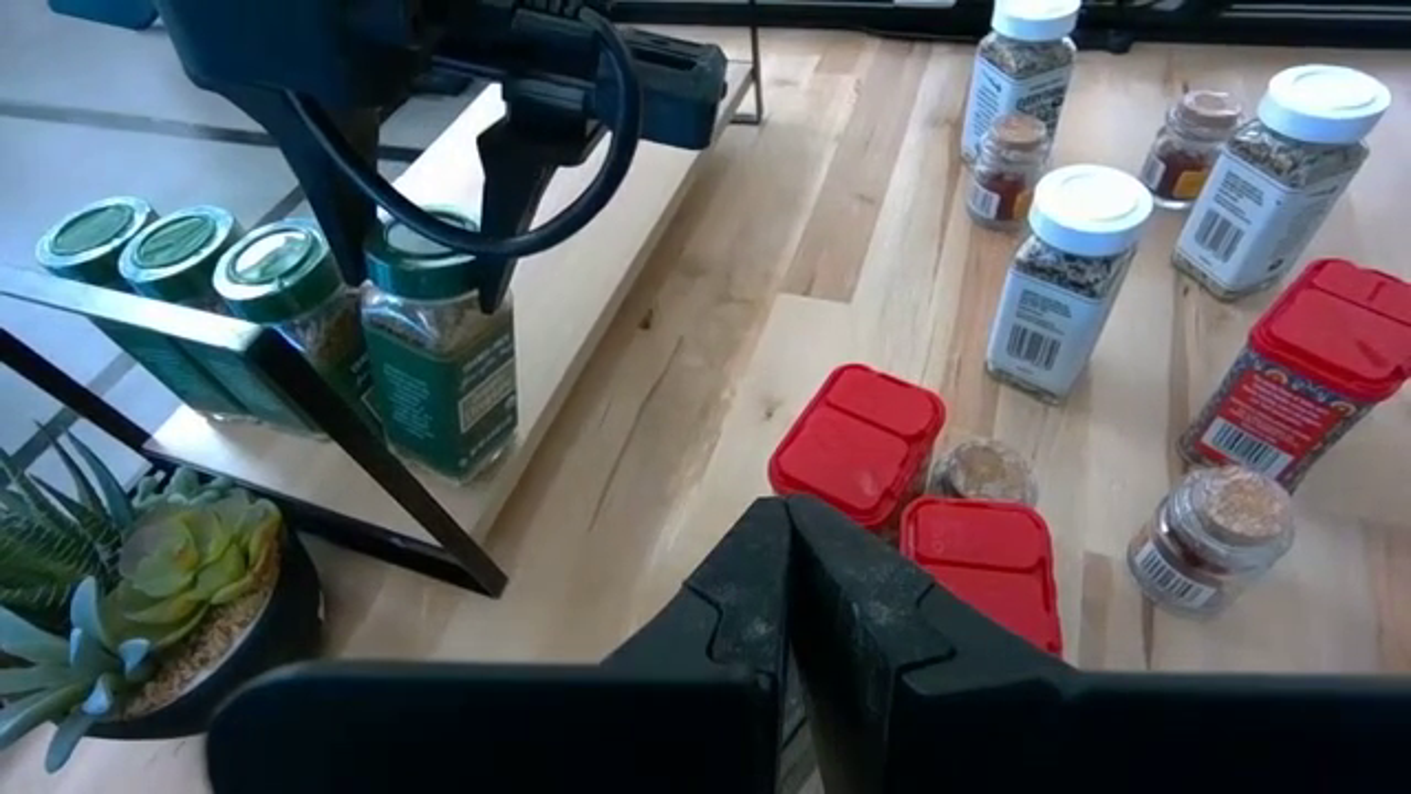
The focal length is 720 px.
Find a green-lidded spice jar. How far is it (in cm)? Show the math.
Pixel: (437, 345)
Edges: (371, 353), (512, 345)
Size in the image = sqrt((512 - 371)**2 + (353 - 345)**2) = 141 px
True size ~ 5.1 cm
Depth = focal length * true size / size in the image = 720 * 5.1 / 141 = 26.0 cm
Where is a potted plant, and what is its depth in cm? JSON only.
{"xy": [159, 583], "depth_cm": 26.6}
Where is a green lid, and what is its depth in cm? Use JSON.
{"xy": [276, 279], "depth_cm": 24.9}
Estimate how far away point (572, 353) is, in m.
0.361
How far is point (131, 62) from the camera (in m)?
3.139
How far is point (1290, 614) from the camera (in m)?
0.284
